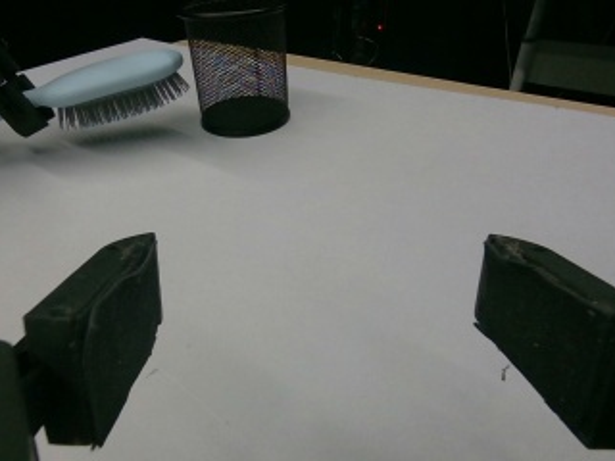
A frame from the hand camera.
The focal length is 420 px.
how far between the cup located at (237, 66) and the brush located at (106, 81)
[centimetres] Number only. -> 11
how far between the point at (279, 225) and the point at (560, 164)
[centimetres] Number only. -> 21
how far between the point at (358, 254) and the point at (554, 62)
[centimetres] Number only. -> 157
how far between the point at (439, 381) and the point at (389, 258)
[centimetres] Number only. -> 8
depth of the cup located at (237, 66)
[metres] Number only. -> 0.32
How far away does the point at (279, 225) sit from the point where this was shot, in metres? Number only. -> 0.26
